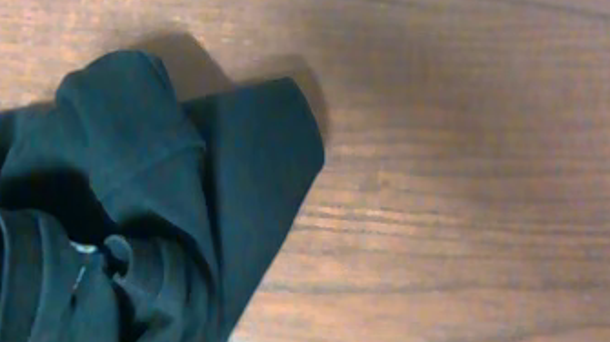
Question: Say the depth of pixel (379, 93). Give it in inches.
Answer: The camera is 12 inches from pixel (379, 93).

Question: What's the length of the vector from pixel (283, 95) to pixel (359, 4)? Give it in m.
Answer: It comes to 0.07 metres.

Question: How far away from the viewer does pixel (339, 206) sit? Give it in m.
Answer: The depth is 0.28 metres.

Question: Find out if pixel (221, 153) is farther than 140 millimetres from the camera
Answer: Yes

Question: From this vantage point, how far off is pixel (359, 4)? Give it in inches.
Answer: Pixel (359, 4) sits about 12 inches away.

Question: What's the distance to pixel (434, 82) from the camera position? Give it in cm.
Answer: 30 centimetres, roughly.

